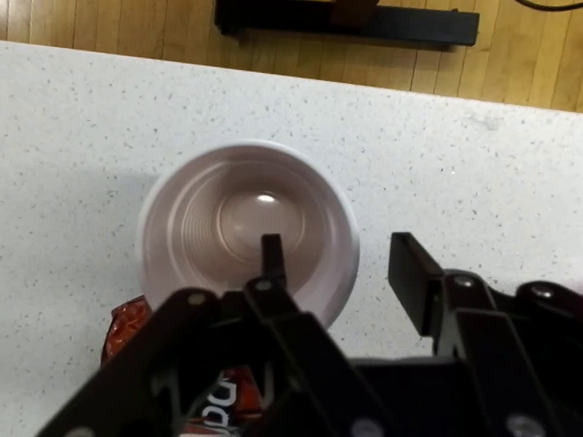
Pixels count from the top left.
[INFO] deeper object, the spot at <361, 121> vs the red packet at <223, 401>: spot at <361, 121>
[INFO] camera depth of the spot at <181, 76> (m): 0.30
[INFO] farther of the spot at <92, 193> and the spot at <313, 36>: spot at <313, 36>
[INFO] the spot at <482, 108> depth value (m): 0.31
